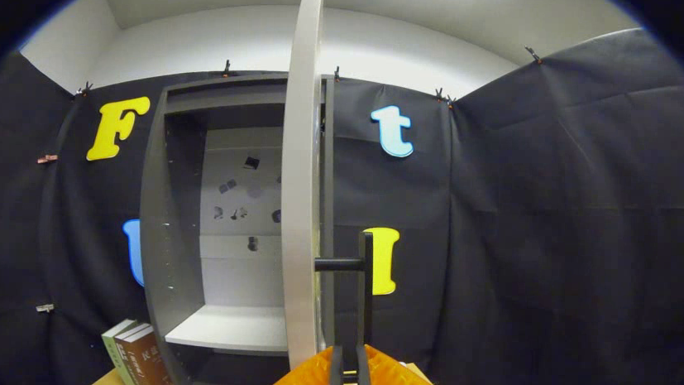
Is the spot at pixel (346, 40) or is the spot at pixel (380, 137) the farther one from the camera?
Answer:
the spot at pixel (346, 40)
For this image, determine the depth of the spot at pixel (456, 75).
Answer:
around 993 mm
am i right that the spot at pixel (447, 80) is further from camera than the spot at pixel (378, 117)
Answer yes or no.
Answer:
yes
